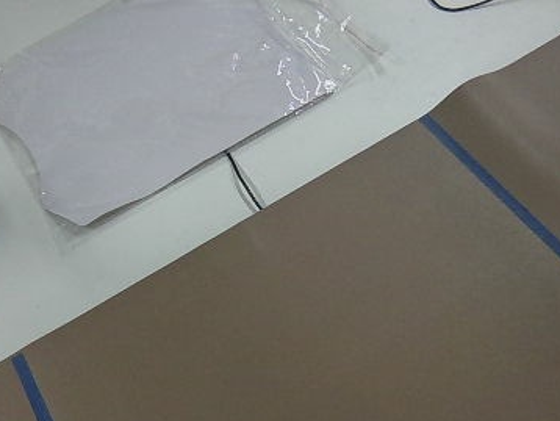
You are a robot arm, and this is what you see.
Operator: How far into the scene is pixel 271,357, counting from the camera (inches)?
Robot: That's 21.7 inches.
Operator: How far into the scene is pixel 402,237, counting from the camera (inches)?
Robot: That's 23.4 inches.
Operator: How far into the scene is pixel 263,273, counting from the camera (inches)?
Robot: That's 23.5 inches.
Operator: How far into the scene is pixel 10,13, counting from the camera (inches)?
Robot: That's 39.6 inches.
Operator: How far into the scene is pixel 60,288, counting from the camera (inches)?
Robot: That's 29.1 inches.
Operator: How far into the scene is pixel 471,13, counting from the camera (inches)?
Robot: That's 34.7 inches.
